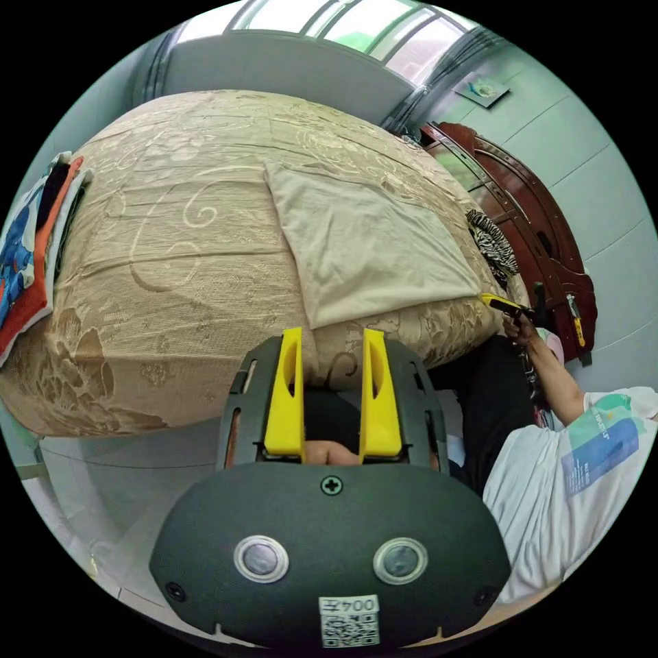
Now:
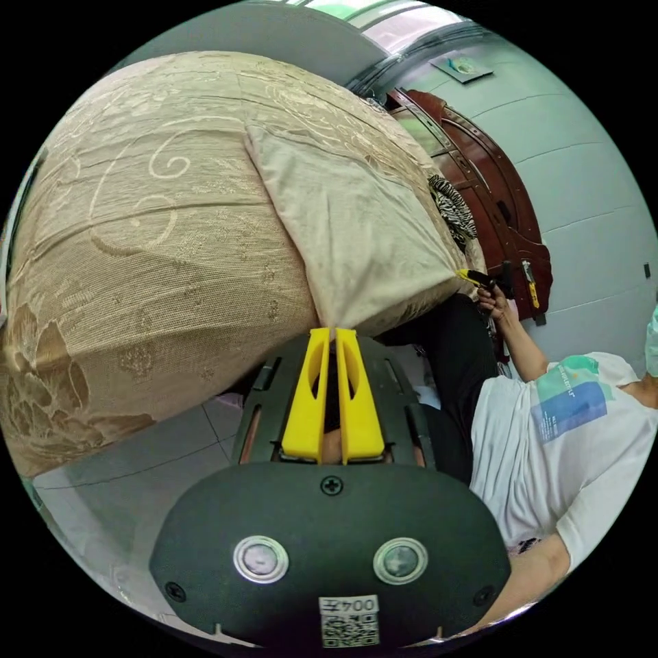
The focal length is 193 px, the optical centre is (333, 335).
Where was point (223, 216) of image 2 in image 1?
[239, 264]
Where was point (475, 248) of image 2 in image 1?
[518, 285]
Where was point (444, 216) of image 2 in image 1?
[483, 252]
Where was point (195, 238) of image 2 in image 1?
[212, 283]
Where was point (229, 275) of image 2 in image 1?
[235, 316]
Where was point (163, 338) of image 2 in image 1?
[176, 360]
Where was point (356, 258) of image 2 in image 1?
[364, 302]
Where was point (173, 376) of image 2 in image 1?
[181, 391]
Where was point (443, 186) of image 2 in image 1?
[481, 221]
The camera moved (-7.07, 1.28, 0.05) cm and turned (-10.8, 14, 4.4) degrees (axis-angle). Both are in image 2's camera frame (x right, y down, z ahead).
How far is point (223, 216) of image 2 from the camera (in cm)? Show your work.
In image 1: (239, 264)
Lens distortion: too large to triangulate
Depth ≈ 19.6 cm
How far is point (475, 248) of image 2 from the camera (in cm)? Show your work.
In image 1: (518, 285)
Lens distortion: too large to triangulate
Depth ≈ 104.7 cm
